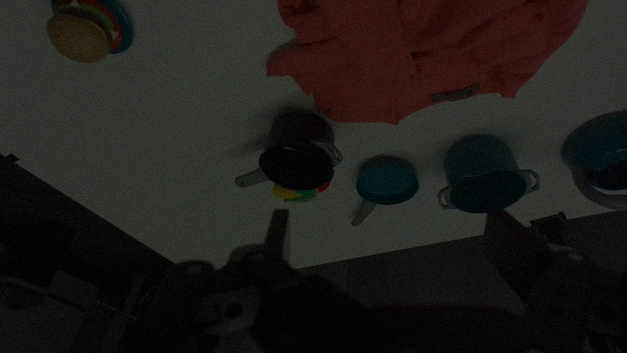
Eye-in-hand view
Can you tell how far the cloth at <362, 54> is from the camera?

468 millimetres

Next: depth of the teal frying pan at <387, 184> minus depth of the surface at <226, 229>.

-186 millimetres

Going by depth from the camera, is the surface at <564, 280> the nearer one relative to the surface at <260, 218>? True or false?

true

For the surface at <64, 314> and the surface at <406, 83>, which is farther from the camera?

the surface at <64, 314>

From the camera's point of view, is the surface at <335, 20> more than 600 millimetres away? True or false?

false

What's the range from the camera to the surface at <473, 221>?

809 millimetres

